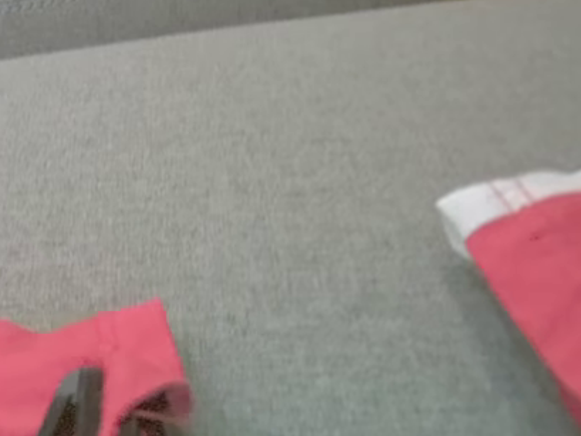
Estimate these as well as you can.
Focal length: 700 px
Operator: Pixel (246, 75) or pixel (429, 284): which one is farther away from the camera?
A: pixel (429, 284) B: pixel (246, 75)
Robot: B: pixel (246, 75)
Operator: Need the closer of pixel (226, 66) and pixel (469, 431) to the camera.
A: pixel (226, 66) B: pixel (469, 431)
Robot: B: pixel (469, 431)
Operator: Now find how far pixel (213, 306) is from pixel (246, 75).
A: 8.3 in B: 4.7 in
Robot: B: 4.7 in
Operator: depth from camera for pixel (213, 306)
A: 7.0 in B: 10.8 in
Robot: A: 7.0 in
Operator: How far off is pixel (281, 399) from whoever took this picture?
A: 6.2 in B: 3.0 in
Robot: A: 6.2 in
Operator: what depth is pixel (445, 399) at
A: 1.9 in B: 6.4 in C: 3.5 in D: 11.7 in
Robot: B: 6.4 in
